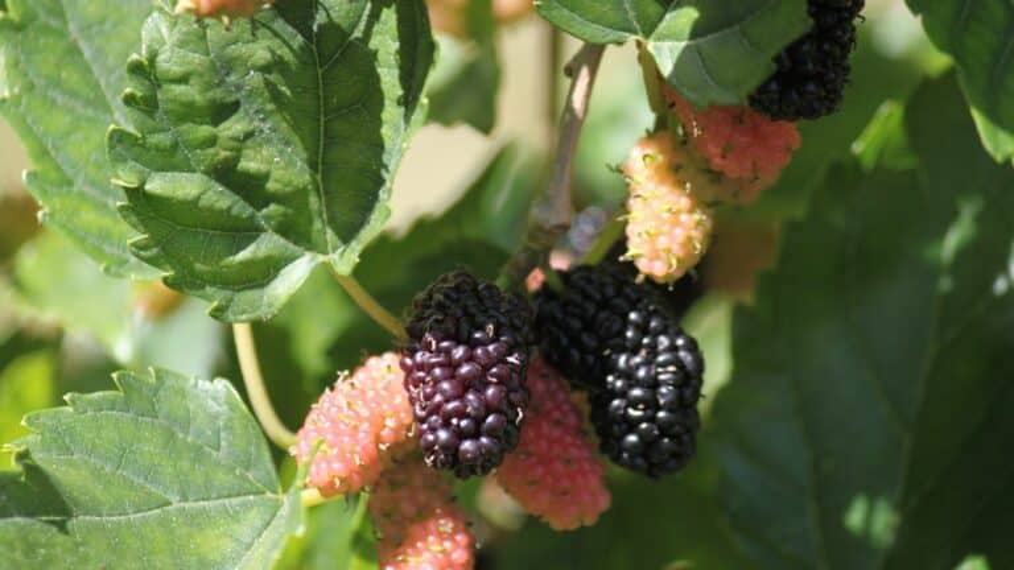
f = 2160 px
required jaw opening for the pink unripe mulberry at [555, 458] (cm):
1
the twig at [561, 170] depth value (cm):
26
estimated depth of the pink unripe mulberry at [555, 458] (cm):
25
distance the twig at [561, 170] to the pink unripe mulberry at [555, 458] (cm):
3
